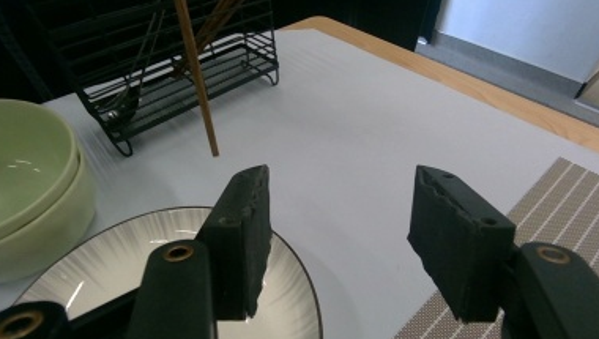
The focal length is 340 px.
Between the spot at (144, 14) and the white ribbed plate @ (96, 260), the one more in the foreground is the white ribbed plate @ (96, 260).
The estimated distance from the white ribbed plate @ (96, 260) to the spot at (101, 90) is 274 millimetres.
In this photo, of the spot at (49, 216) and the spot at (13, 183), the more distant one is the spot at (13, 183).
